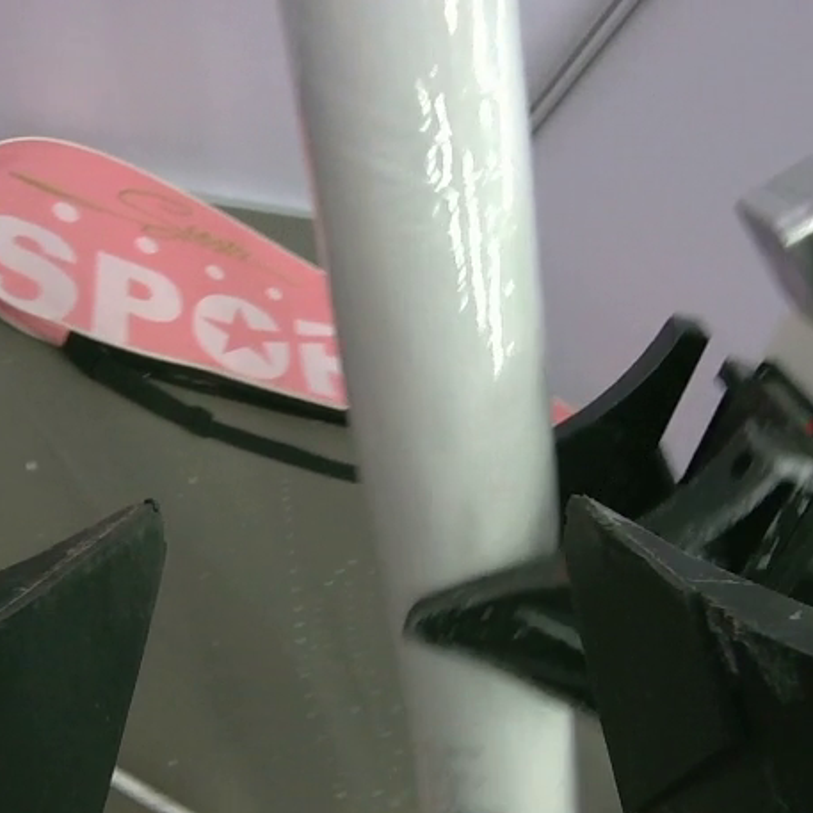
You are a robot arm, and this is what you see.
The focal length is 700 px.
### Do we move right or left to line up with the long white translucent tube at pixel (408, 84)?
right

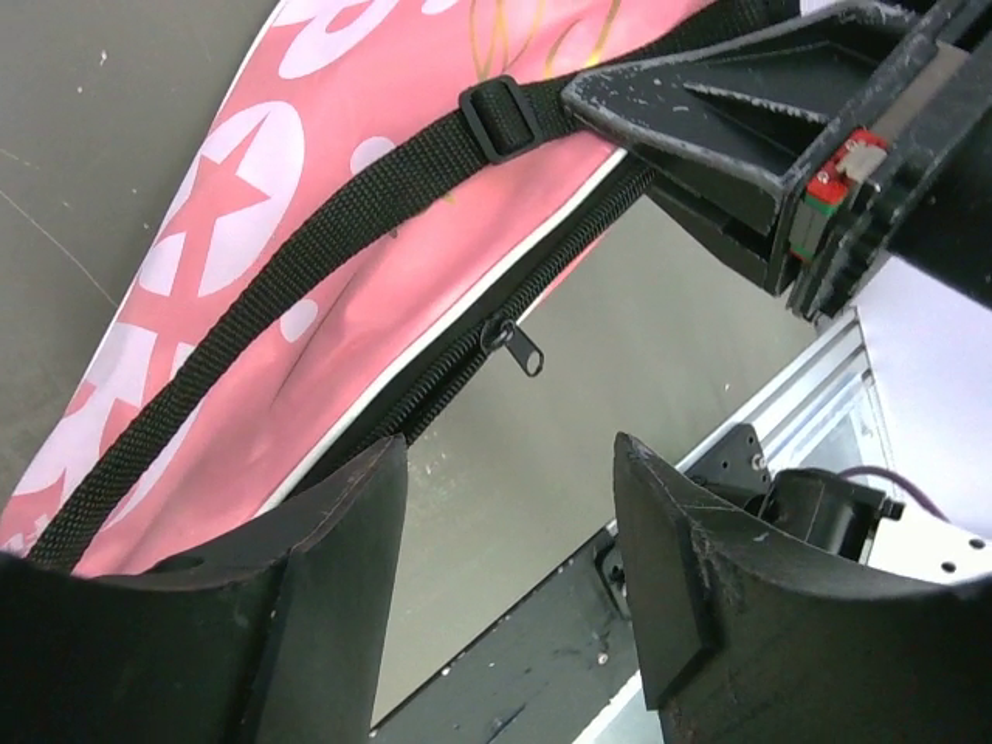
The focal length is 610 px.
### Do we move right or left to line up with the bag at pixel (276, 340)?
left

